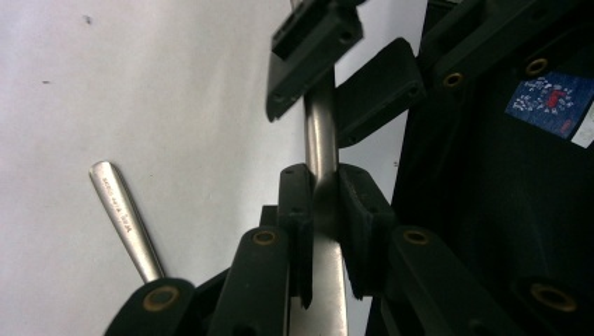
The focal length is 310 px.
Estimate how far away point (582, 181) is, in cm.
19.4
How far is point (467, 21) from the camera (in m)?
0.095
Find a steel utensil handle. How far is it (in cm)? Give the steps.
Pixel: (105, 177)
Edge pixels: (114, 227), (138, 215)
Size in pixels = √((138 − 114)² + (227 − 215)²) = 27 px
Actual size ≈ 1.3 cm
Distance from the camera = focal length × actual size ÷ size in pixels = 310 × 1.3 ÷ 27 = 14.9 cm
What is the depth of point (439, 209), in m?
0.241
